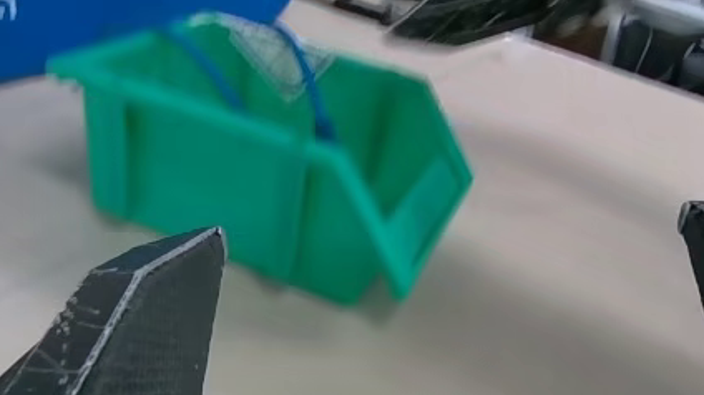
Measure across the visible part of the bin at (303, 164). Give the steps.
Real size ≈ 16.9 cm
Edges: (82, 88), (452, 215)
Size in pixels = √((452 − 82)² + (215 − 88)²) = 391 px
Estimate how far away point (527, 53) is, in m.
0.703
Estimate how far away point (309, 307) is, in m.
0.279
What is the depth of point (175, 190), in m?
0.281
